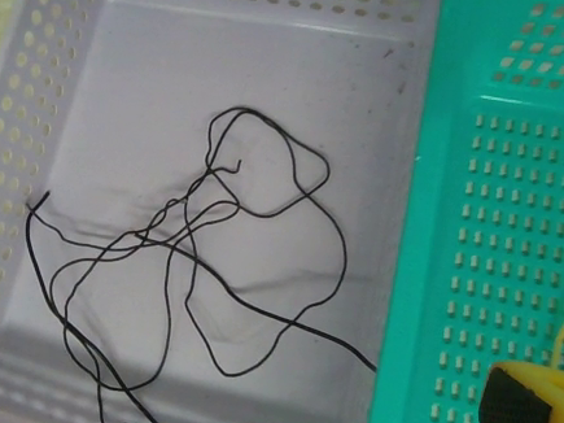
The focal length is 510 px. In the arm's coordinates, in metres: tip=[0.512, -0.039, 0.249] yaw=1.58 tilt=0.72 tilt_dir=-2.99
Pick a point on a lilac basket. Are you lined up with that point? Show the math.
Lilac basket: at (12, 168)
Where the gripper would land if it went straight down: (271, 348)
Error right in the picture: about -0.162 m
Error up in the picture: about 0.109 m
Picture right, in the arm's axes = (cos(yaw), sin(yaw)) = (cos(1.58), sin(1.58)) = (-0.009, 1.000)
Picture up, in the arm's axes = (-sin(yaw), cos(yaw)) = (-1.000, -0.009)
Move = error right * picture right + error up * picture up = -0.162 * (-0.009, 1.000) + 0.109 * (-1.000, -0.009) = (-0.108, -0.163) m
New position = tip + move = (0.512, -0.039) + (-0.108, -0.163) = (0.404, -0.202) m
Distance to move = sqrt((-0.108)^2 + (-0.163)^2) = 0.196 m
Lined up (within 0.02 m)? 0.196 >= 0.02, so no
